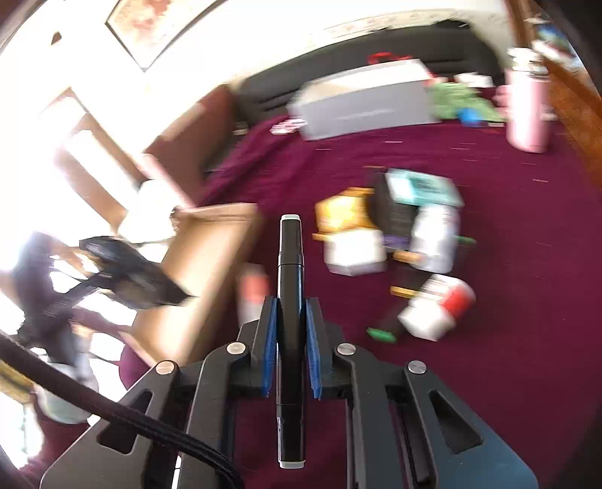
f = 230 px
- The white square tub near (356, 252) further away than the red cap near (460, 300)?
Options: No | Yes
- Yes
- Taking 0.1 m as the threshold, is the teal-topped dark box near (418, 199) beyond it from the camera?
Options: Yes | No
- Yes
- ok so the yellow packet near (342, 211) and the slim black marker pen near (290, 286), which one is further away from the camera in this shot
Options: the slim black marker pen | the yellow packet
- the yellow packet
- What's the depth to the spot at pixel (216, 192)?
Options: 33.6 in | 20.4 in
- 20.4 in
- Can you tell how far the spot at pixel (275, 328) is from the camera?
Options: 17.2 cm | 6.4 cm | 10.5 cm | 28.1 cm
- 10.5 cm
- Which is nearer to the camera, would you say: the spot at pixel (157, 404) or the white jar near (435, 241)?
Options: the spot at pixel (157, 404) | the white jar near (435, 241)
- the spot at pixel (157, 404)
